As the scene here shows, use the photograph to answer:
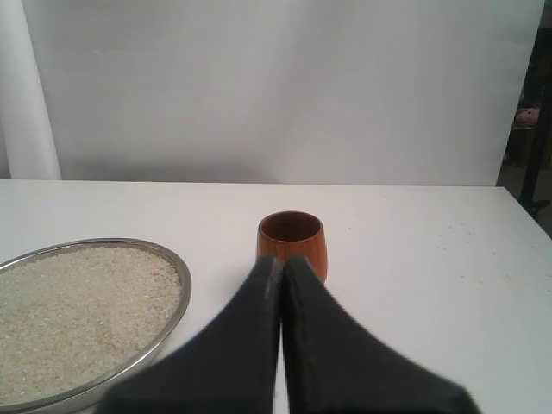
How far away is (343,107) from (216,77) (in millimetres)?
215

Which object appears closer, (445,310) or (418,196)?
(445,310)

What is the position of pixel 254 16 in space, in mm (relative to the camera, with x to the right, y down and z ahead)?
(-32, -264, 652)

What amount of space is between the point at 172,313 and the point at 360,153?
445mm

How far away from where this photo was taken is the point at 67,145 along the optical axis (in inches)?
31.21

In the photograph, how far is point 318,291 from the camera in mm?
99

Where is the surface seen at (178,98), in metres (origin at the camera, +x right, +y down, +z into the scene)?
(-0.166, -0.155, 0.727)

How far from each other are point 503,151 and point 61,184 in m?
0.727

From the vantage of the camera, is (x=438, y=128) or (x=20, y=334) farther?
(x=438, y=128)

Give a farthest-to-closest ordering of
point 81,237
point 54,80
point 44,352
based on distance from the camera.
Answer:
1. point 54,80
2. point 81,237
3. point 44,352

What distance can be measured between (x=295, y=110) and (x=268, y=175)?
128mm

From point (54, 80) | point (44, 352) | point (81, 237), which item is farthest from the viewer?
point (54, 80)

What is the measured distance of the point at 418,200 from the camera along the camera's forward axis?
0.664 meters

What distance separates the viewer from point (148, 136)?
76.5cm

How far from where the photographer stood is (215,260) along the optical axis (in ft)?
1.689

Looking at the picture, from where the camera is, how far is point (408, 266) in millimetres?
499

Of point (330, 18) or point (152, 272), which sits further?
point (330, 18)

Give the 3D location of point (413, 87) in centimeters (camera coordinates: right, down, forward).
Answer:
(21.4, -15.8, 66.0)

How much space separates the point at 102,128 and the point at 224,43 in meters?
0.277

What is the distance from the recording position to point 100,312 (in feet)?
1.325

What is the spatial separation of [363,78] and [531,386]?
0.469 metres

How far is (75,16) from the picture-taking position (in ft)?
2.264

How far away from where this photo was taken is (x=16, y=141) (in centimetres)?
74.5
